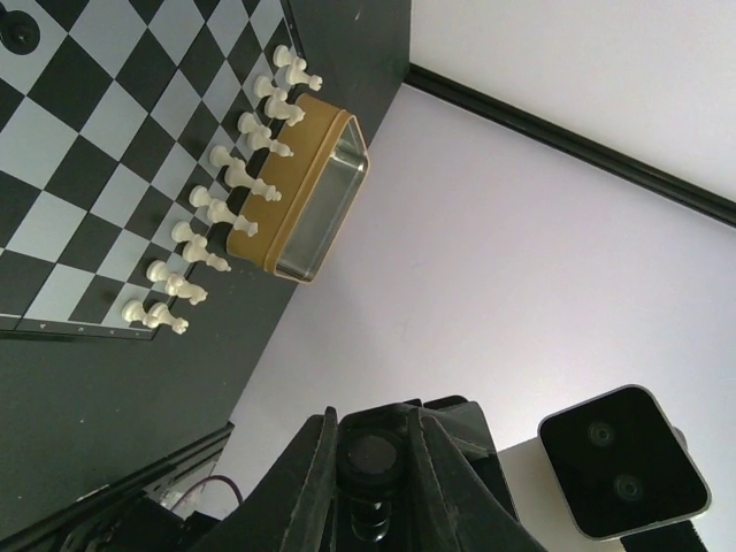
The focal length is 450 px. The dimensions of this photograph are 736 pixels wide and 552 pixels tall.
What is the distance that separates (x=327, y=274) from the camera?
0.825m

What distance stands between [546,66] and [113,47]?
661mm

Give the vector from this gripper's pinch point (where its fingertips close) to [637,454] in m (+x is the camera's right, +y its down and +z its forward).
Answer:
(0.089, 0.026, 0.054)

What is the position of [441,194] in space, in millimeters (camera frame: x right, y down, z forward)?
(131, -155, 835)

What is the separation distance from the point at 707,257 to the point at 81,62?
94.7cm

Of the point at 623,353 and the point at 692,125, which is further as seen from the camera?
the point at 623,353

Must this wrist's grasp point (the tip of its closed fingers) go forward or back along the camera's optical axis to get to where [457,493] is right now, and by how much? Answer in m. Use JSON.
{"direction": "back", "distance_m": 0.035}

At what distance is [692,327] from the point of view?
785 millimetres

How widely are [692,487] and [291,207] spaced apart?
0.371m

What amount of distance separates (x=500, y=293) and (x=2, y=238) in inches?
28.73

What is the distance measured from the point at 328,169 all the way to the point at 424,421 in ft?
1.859

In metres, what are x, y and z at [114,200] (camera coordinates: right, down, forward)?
(-0.145, -0.044, 0.255)

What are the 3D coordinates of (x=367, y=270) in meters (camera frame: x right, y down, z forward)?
(-0.005, -0.015, 0.824)

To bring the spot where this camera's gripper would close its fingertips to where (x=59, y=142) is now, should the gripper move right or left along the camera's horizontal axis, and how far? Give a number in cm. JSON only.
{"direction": "left", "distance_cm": 14.4}

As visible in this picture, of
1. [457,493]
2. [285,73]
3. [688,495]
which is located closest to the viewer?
[457,493]

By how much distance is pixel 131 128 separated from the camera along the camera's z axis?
0.793 feet

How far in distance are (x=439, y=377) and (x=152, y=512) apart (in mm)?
485

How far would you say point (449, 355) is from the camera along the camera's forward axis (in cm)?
80.3

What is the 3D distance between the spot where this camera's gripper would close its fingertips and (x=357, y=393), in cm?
72.9

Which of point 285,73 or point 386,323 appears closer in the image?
point 285,73

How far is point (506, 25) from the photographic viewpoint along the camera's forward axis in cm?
65.5

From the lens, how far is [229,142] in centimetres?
33.6

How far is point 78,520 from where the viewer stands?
407 mm

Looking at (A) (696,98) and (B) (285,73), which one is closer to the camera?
(B) (285,73)

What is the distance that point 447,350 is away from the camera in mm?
804

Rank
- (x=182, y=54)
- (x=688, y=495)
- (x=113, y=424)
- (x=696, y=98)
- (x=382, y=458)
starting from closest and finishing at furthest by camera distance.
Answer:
(x=382, y=458) → (x=688, y=495) → (x=182, y=54) → (x=113, y=424) → (x=696, y=98)

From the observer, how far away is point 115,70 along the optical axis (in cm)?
21.5
